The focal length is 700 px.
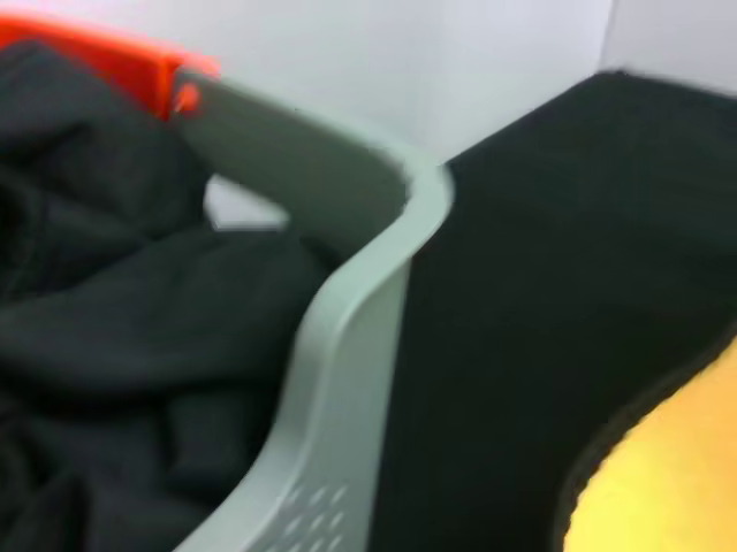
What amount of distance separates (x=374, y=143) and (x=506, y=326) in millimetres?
278

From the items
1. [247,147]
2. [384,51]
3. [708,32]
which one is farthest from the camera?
[708,32]

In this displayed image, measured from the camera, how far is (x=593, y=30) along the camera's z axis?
0.835 m

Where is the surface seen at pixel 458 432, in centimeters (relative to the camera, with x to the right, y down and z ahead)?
(5.2, 8.2, 37.3)

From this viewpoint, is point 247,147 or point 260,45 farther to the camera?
point 260,45

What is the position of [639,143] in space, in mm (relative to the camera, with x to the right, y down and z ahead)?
(279, -137, 709)

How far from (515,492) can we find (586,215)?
30.4 cm

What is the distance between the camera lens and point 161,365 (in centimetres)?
16.4

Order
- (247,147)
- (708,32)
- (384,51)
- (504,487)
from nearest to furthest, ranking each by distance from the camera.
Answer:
(247,147)
(504,487)
(384,51)
(708,32)

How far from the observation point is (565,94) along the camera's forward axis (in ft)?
2.721

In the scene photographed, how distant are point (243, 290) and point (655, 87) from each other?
2.664 ft

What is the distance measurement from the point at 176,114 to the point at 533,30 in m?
0.553

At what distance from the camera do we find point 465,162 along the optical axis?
659mm

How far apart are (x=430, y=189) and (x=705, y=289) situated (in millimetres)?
391

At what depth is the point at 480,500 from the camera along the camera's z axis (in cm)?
33.8

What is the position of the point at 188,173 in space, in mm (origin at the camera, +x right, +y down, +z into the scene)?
(-60, -37, 245)

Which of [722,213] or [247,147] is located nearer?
[247,147]

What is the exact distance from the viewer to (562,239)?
546 mm

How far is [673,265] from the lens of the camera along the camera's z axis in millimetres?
520

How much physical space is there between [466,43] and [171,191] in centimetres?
45.1

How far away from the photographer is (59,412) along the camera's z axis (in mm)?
163

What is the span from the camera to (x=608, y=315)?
1.527 ft

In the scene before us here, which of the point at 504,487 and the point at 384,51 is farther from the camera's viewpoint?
the point at 384,51
